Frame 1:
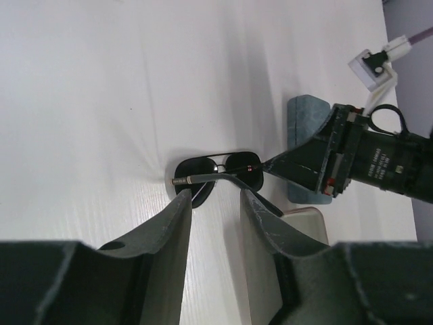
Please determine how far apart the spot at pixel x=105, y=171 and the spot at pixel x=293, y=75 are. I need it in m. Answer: I get 0.321 m.
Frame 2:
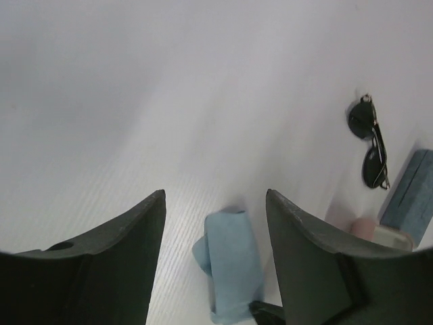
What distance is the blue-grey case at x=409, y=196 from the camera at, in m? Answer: 0.411 m from the camera.
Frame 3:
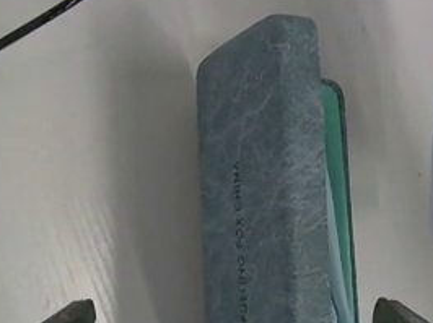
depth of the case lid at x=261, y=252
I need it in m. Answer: Around 0.221 m.
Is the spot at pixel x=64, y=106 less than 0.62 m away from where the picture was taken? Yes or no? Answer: Yes
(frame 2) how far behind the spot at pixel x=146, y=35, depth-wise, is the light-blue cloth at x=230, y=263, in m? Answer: Something like 0.055 m.
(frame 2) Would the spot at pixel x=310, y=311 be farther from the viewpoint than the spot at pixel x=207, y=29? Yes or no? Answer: No
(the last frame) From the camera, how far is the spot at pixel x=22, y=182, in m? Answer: 0.251 m or so.
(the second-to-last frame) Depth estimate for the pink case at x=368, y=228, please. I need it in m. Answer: The camera is 0.335 m from the pink case at x=368, y=228.
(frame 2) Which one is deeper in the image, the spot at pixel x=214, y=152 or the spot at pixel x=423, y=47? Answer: the spot at pixel x=423, y=47
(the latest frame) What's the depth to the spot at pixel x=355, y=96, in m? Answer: The spot at pixel x=355, y=96 sits about 0.344 m away.
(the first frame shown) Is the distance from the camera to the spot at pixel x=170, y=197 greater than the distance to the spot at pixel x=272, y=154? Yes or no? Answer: No
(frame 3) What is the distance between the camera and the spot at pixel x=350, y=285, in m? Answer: About 0.306 m.
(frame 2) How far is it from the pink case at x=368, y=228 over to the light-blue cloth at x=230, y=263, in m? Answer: Approximately 0.187 m.
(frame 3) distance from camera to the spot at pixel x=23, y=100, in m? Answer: Its depth is about 0.257 m.
